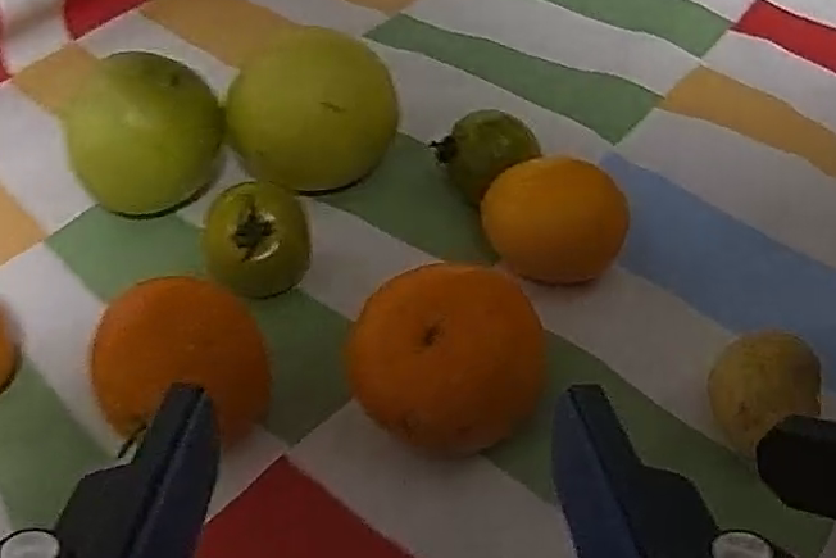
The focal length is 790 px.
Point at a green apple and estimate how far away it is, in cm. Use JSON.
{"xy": [139, 119], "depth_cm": 21.6}
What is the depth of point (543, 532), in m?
0.15
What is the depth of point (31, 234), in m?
0.24
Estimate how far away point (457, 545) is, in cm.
15.4
